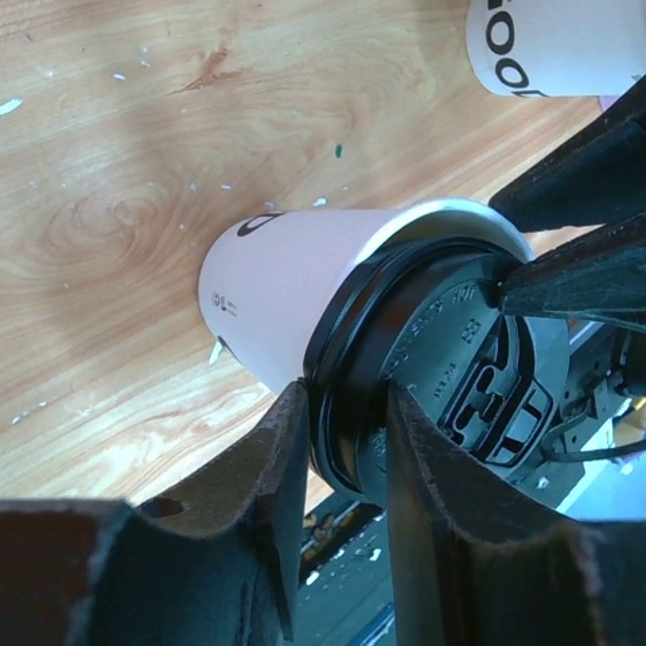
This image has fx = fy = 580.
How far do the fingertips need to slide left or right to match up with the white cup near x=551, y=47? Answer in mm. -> right 92
